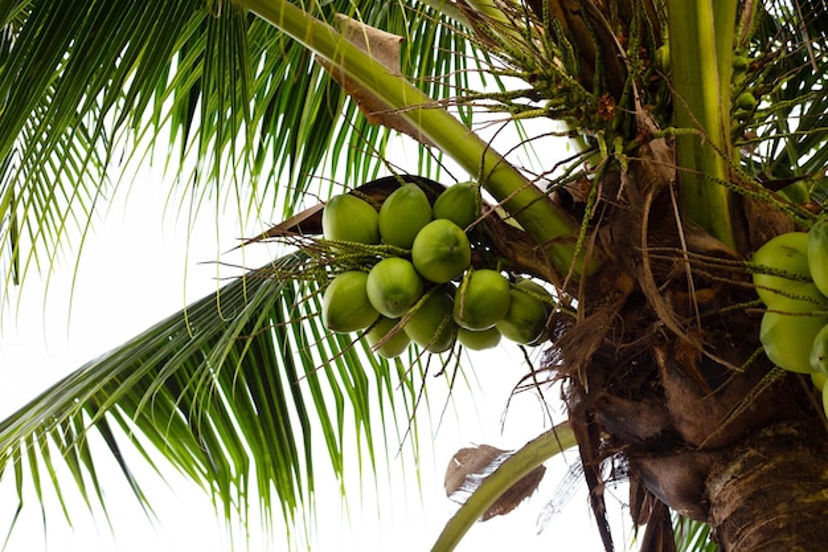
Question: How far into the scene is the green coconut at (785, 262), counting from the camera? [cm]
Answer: In camera coordinates, the green coconut at (785, 262) has a depth of 482.7 cm.

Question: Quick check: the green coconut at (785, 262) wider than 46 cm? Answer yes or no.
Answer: no

